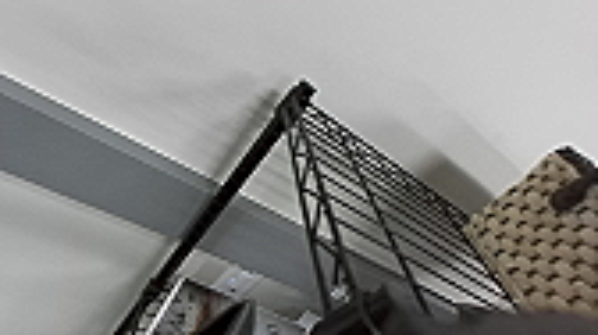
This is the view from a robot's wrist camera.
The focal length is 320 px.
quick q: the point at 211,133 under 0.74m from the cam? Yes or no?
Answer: yes
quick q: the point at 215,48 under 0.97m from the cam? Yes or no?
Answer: yes
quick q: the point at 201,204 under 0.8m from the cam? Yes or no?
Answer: yes
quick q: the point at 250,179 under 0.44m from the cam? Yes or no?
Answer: no
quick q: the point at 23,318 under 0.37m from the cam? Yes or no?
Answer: no
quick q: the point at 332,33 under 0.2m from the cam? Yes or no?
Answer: no
